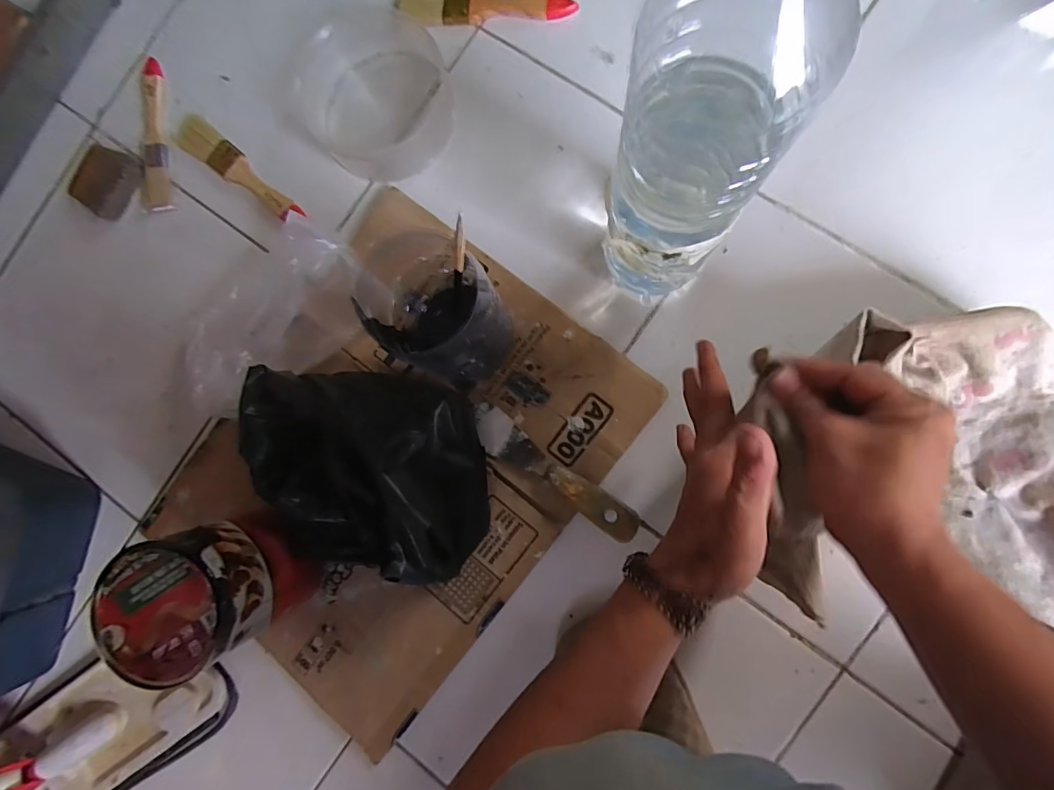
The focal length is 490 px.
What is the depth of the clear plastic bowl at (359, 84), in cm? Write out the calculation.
Edges: (369, 6), (369, 180)
Actual span across the view ≈ 16.6 cm
Span in pixels = 180 - 6 = 174 px
Distance from the camera = focal length * actual span / span in pixels = 490 * 16.6 / 174 = 46.7 cm
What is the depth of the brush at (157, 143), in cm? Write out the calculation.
Edges: (148, 58), (158, 212)
Actual span across the view ≈ 16.0 cm
Span in pixels = sqrt((158 - 148)^2 + (212 - 58)^2) = 154 px
Distance from the camera = focal length * actual span / span in pixels = 490 * 16.0 / 154 = 50.9 cm
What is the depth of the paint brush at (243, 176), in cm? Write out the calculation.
Edges: (183, 119), (305, 216)
Actual span across the view ≈ 15.5 cm
Span in pixels = sqrt((305 - 183)^2 + (216 - 119)^2) = 156 px
Distance from the camera = focal length * actual span / span in pixels = 490 * 15.5 / 156 = 48.7 cm
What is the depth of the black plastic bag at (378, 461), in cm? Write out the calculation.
Edges: (242, 458), (486, 458)
Actual span across the view ≈ 19.9 cm
Span in pixels = 486 - 242 = 244 px
Distance from the camera = focal length * actual span / span in pixels = 490 * 19.9 / 244 = 40.0 cm
